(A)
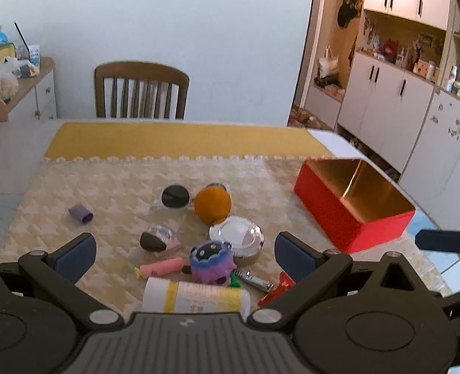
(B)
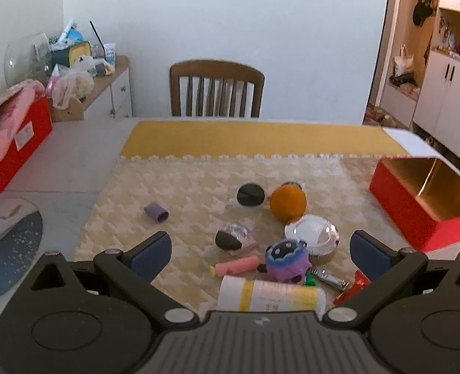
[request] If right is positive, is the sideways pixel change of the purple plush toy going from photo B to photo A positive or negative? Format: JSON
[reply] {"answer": "negative"}
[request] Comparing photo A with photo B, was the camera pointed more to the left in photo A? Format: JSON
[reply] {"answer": "no"}
